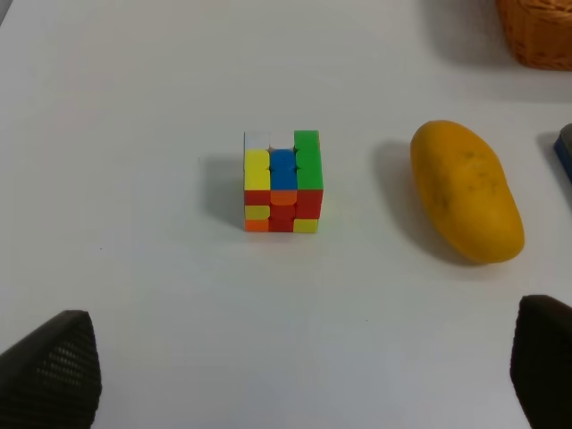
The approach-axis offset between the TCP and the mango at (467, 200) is 14.0 cm.
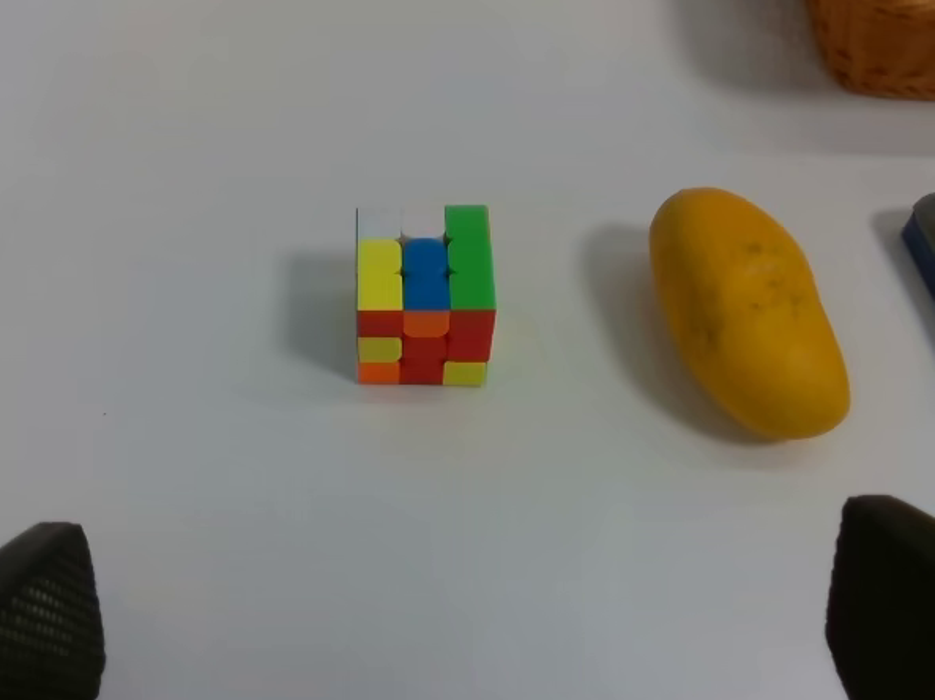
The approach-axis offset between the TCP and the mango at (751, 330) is 19.8 cm.
